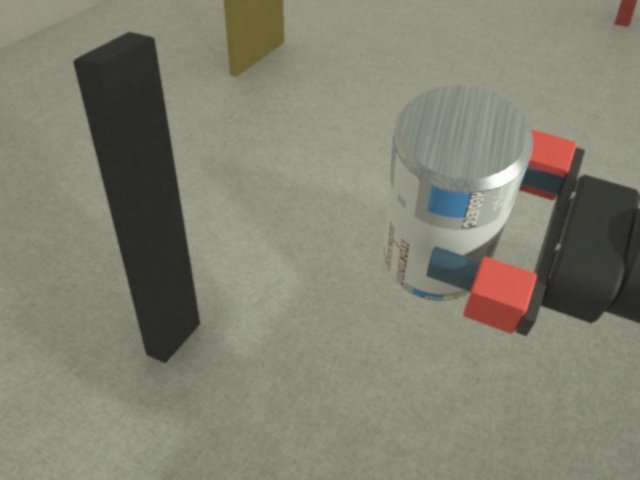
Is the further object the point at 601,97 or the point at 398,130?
the point at 601,97

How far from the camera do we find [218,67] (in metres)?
2.594

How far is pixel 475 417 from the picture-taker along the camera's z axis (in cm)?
128.8

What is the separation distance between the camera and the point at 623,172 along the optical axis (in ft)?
6.566

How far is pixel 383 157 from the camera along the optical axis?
2.062 meters

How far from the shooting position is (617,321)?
4.918 feet

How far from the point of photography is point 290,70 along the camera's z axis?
8.452 ft

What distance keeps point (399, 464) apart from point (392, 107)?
1454 mm

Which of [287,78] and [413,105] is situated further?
[287,78]

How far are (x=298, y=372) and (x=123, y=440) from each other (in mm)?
377

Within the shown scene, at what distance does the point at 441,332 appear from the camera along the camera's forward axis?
57.80 inches

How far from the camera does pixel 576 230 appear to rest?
316 millimetres

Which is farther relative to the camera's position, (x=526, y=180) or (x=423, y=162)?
(x=526, y=180)

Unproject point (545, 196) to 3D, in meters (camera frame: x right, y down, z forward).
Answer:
(0.131, -0.025, 0.369)

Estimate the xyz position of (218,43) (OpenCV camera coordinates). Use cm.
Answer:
(-44.5, -86.2, 278.9)

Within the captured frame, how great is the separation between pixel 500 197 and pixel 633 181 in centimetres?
188.9

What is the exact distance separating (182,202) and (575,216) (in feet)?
5.353

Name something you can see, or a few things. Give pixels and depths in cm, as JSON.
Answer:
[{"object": "can", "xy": [451, 181], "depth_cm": 28.9}]
